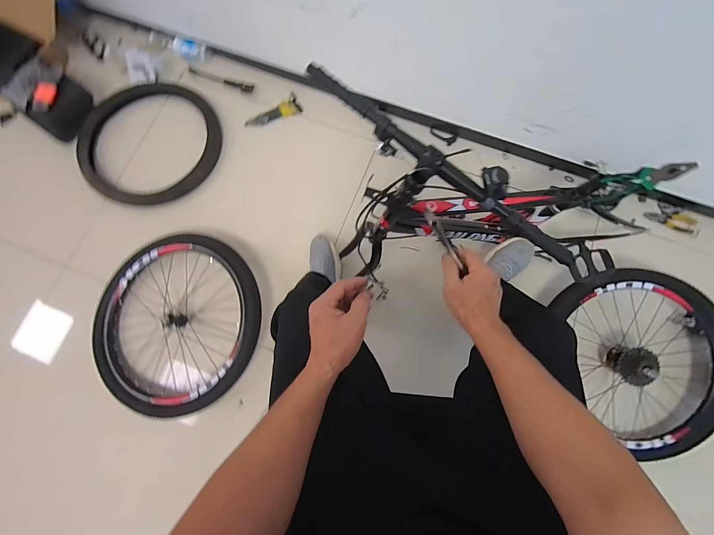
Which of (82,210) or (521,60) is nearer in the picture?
(521,60)

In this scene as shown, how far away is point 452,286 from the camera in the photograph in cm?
49.4

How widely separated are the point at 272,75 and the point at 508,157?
0.911 m

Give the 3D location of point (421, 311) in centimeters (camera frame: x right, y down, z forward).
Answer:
(20.7, 14.3, 105.5)

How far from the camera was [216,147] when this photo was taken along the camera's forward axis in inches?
46.02

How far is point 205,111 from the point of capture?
1.194 metres

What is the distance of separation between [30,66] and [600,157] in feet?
6.269

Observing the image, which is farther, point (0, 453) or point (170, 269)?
point (170, 269)

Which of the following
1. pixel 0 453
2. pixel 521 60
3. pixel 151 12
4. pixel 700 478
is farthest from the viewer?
pixel 151 12

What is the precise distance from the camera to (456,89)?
3.519 feet

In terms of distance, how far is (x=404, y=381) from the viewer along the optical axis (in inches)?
38.52

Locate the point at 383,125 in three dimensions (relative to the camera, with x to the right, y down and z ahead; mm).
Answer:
(45, -246, 565)

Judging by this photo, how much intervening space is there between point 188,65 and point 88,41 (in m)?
0.411

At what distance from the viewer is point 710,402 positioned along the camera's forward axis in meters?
0.900

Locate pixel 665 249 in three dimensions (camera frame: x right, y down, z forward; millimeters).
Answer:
(1038, -60, 1097)

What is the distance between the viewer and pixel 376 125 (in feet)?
1.867

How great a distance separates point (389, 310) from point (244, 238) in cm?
59.8

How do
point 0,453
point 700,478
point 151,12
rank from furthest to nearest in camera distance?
point 151,12, point 700,478, point 0,453

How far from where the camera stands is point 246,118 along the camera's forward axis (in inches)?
46.69

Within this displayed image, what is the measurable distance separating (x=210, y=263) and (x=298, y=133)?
56.7 centimetres

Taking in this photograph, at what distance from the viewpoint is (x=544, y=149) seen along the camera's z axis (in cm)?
109.2

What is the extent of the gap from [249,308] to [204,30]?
1.027 m
